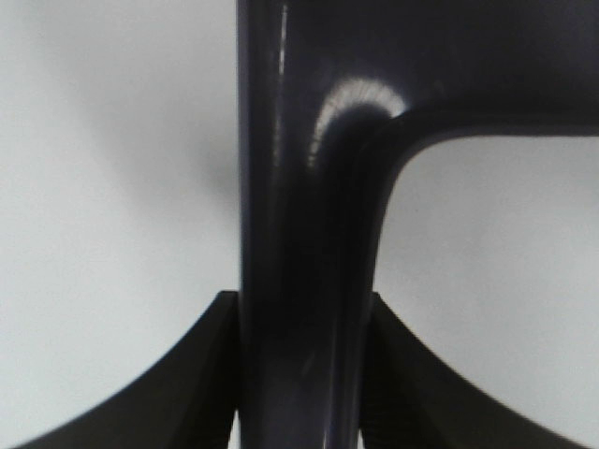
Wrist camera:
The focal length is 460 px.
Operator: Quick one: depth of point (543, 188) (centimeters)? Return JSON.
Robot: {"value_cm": 15.3}
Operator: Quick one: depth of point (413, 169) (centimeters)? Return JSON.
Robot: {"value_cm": 15.4}
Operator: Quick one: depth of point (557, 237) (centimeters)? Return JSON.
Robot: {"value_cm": 15.9}
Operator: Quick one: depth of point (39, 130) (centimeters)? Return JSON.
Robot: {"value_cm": 16.0}
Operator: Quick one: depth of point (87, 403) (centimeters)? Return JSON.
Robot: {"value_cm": 20.9}
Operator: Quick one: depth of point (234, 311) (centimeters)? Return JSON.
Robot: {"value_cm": 10.5}
